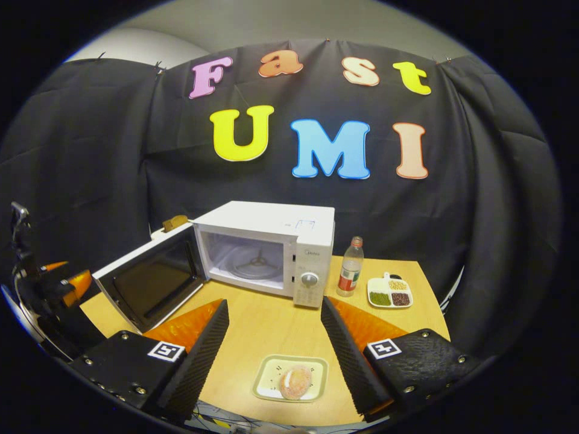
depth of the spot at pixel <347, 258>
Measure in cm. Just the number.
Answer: 51.6
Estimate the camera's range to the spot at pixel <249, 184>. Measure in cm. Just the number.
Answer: 87.9
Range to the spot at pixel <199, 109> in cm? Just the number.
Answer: 80.7
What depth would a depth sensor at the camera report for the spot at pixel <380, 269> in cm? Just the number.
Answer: 68.0
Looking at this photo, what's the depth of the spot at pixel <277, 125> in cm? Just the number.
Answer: 78.3
